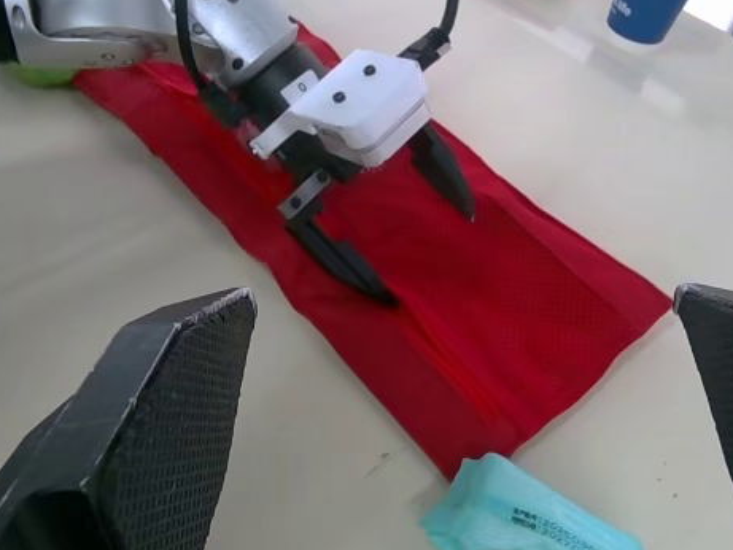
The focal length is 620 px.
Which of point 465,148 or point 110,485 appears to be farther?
point 465,148

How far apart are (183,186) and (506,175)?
0.225 m

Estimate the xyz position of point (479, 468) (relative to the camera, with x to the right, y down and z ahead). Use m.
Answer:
(0.049, 0.084, 0.269)

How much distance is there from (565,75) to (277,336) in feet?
1.276

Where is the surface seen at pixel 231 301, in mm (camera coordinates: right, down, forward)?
(-21, 4, 96)

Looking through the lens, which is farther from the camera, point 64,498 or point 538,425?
point 538,425

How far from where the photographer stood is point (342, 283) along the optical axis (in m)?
0.345

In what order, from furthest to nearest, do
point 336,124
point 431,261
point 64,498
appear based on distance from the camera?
1. point 431,261
2. point 336,124
3. point 64,498

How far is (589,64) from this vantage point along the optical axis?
58.4 centimetres

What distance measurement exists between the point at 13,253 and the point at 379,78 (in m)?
0.230

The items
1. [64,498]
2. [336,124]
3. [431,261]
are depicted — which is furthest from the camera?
[431,261]

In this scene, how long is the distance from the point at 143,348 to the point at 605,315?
1.100ft

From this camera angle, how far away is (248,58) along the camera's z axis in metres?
0.294

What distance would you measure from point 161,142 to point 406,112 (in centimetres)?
20.4

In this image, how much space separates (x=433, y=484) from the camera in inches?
11.76

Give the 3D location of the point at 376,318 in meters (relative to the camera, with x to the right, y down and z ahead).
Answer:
(0.005, 0.024, 0.339)

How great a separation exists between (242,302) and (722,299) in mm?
72

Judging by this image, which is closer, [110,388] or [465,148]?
[110,388]

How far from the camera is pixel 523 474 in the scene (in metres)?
0.269

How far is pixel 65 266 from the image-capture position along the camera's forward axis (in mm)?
351

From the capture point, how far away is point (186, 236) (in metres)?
0.376

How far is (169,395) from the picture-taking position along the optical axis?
0.234 feet

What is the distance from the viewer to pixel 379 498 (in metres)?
0.290
